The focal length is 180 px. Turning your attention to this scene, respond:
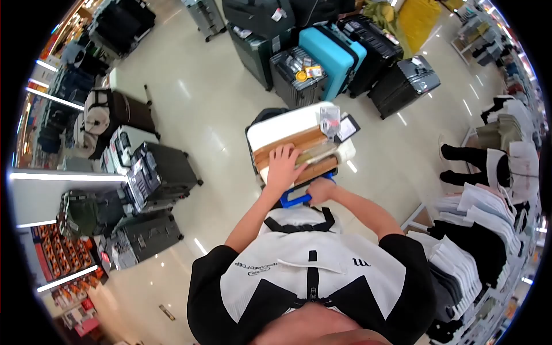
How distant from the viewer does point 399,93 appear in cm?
108.7

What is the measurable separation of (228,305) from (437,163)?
2432mm

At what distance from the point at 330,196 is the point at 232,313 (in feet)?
1.536

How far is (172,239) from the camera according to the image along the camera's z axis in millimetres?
1553

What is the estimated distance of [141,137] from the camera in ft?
4.348

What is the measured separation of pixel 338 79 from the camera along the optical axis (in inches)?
42.33

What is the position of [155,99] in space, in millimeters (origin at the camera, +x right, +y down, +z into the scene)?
(-3593, -2186, 3653)

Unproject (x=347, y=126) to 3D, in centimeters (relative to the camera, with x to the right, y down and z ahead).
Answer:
(20.5, -15.8, 52.1)

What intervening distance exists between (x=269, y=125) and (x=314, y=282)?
1.672 ft

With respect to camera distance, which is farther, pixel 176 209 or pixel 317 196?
pixel 176 209

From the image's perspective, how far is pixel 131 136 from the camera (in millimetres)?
1179

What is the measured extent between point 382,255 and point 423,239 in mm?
1051

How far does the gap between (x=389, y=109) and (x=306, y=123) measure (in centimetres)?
135.2

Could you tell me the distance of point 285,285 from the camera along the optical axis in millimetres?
216

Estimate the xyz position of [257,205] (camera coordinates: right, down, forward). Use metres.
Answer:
(-0.071, 0.081, 0.482)

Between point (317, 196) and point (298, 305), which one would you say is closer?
point (298, 305)

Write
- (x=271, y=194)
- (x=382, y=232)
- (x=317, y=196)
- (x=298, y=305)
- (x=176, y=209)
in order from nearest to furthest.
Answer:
(x=298, y=305) → (x=382, y=232) → (x=271, y=194) → (x=317, y=196) → (x=176, y=209)

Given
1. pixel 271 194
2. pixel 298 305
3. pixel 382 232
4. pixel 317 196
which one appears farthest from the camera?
pixel 317 196

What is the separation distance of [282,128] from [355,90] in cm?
140.7

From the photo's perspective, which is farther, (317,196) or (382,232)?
(317,196)

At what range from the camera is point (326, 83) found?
1.105 meters

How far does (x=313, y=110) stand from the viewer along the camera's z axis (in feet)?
1.957

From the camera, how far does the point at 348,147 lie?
596 millimetres
